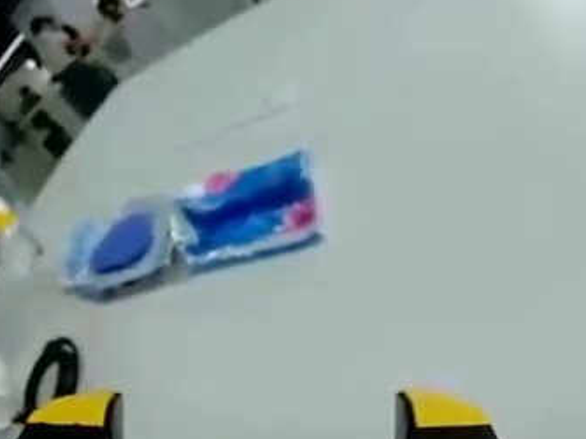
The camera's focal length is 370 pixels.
distance camera to the spot at (178, 213) ... 32.8 centimetres
distance camera to the spot at (2, 176) ... 135.9 centimetres
distance camera to the spot at (51, 206) ... 65.9 centimetres
distance camera to the spot at (309, 209) ... 28.6 centimetres
distance camera to the spot at (67, 123) ... 380.7 centimetres
distance camera to the spot at (460, 250) ... 21.4 centimetres
the spot at (416, 23) distance from lens ... 41.3 centimetres
the spot at (460, 250) / the spot at (309, 209) distance ... 12.0 centimetres
